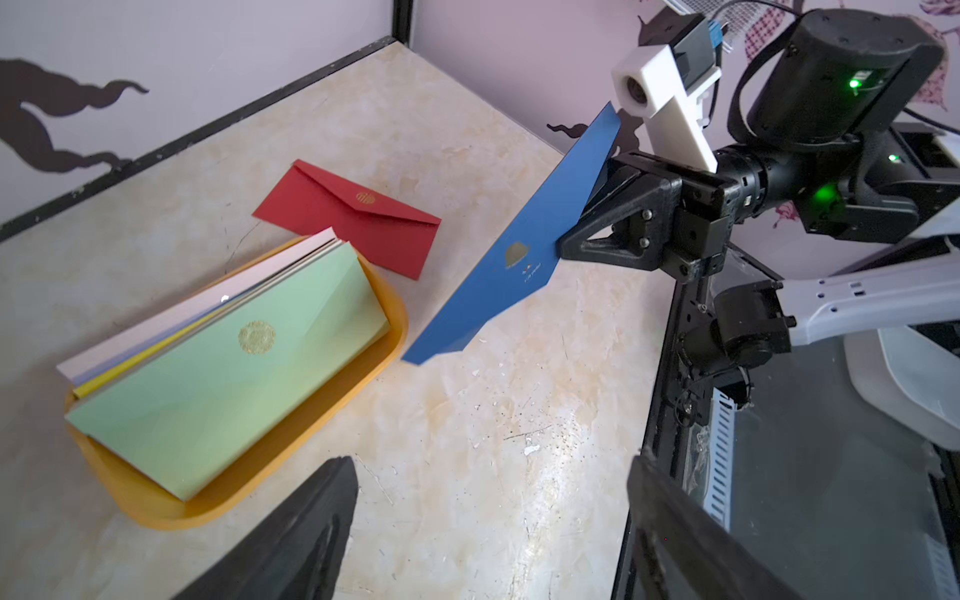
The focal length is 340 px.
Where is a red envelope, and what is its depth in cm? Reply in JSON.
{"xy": [315, 201], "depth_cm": 46.0}
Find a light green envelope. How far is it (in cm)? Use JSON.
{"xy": [178, 417], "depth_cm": 26.5}
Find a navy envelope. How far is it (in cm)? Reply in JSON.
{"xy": [511, 271], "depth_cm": 24.6}
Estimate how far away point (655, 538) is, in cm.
8.0
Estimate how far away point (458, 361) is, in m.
0.42
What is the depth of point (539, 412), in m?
0.42
